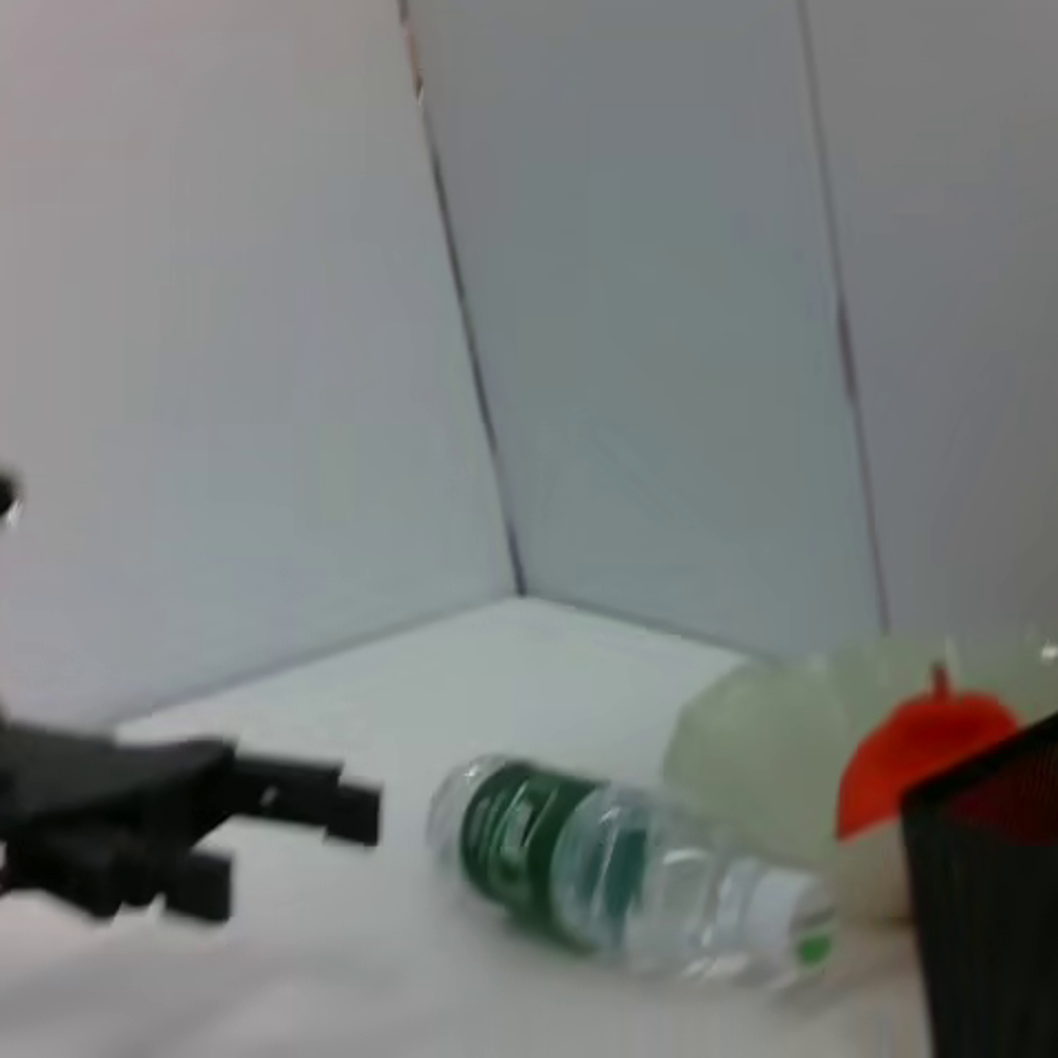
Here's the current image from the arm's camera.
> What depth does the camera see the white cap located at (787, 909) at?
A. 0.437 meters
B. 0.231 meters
A
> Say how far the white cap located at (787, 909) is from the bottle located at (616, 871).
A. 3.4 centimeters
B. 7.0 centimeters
B
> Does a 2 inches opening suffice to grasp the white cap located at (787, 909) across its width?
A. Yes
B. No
A
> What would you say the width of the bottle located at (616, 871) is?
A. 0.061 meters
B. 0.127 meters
A
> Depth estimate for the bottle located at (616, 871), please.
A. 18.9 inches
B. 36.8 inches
A
